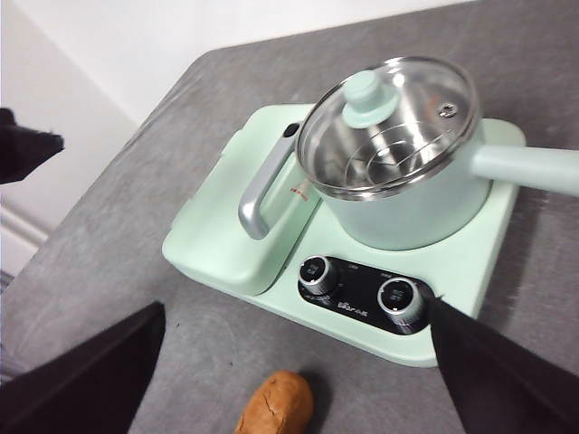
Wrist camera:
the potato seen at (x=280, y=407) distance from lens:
348 millimeters
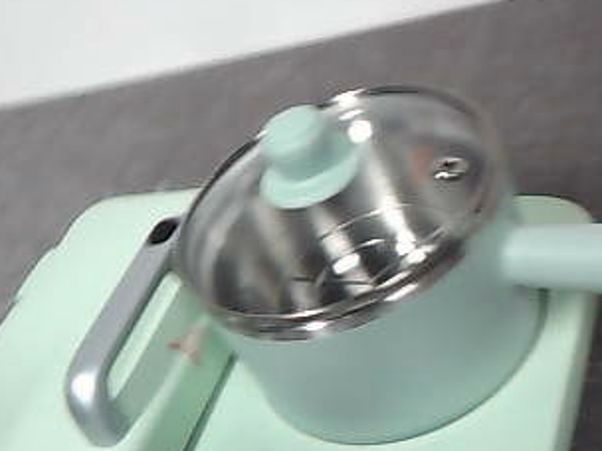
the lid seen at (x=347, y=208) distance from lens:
397 millimeters
